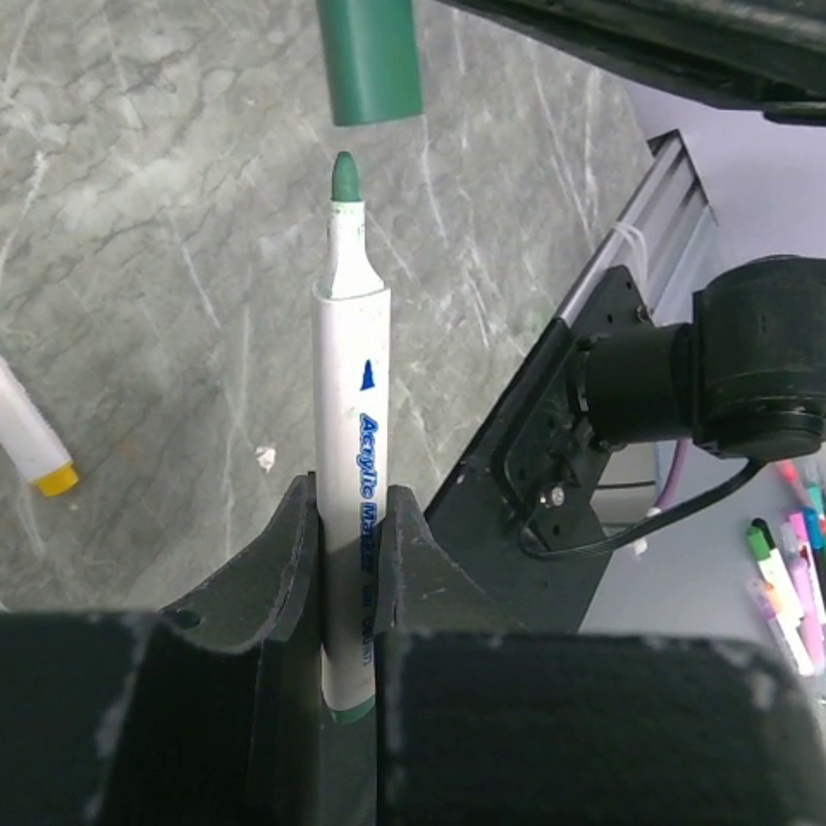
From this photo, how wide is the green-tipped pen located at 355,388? 1.2 centimeters
